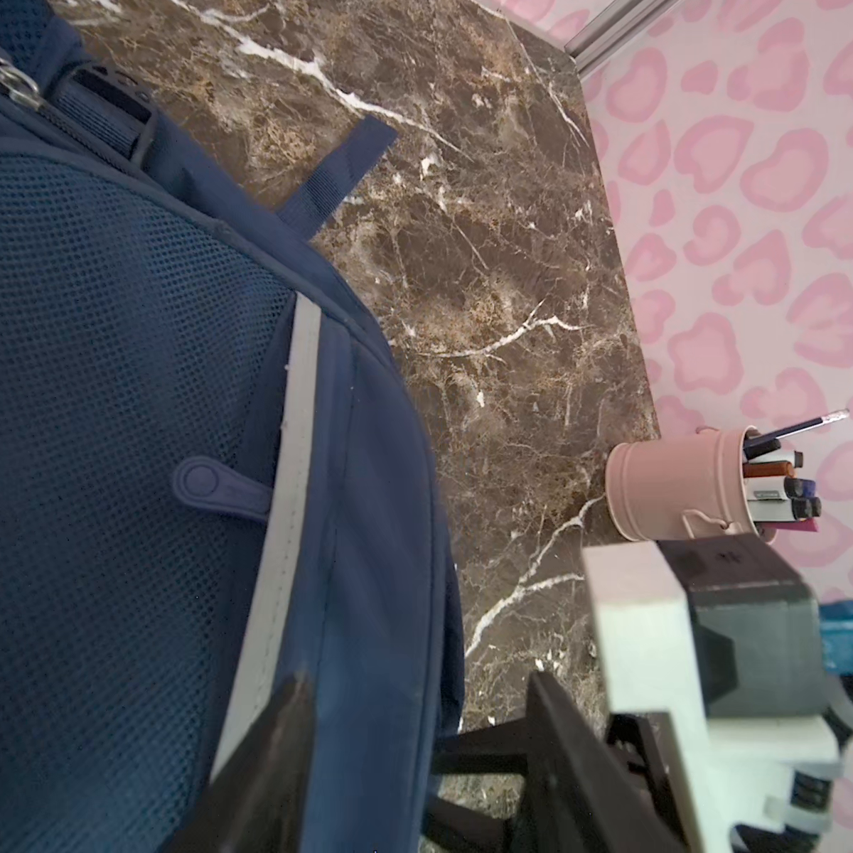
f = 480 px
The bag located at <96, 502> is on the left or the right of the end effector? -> Left.
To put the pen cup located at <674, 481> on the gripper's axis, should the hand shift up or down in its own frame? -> Down.
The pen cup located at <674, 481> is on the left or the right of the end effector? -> Right.
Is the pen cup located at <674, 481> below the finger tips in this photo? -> No.
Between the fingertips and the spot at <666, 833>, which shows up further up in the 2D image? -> The fingertips.
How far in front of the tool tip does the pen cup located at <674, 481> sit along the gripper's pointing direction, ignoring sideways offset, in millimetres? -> Around 288 millimetres.
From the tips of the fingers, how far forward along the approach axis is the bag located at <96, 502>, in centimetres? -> Around 3.6 centimetres.
